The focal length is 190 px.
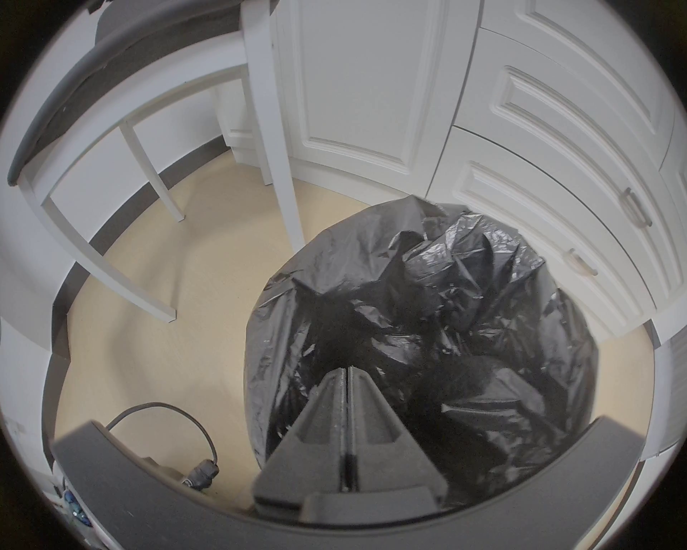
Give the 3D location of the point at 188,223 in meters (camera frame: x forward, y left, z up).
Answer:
(0.478, 0.497, 0.165)

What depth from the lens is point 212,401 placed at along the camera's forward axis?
247 millimetres

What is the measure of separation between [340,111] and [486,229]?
1.299 feet

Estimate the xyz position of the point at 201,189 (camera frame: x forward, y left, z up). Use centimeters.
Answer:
(58.2, 56.0, 33.8)

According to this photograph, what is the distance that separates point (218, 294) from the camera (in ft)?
1.17

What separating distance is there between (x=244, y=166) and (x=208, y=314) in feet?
2.09

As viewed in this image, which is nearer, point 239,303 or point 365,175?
point 239,303

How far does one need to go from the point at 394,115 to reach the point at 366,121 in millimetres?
64

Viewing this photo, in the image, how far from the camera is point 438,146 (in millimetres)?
285

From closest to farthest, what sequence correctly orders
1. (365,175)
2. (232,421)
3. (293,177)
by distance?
(232,421) → (365,175) → (293,177)

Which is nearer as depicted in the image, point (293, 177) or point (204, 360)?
point (204, 360)

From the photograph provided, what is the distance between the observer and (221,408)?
243mm

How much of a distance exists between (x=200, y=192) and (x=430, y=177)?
2.543ft

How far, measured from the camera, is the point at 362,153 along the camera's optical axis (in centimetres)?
38.7

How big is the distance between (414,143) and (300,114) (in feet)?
0.97

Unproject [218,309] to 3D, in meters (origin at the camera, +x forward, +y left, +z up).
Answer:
(0.340, 0.259, -0.071)

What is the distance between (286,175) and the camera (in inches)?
8.83

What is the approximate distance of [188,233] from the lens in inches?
17.90

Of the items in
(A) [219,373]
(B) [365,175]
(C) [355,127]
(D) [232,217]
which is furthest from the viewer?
(D) [232,217]

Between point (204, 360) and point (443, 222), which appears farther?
point (204, 360)

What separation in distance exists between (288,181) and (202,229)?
0.41 meters

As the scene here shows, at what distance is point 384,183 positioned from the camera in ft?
1.37

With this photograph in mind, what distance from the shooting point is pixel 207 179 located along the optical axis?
621 millimetres
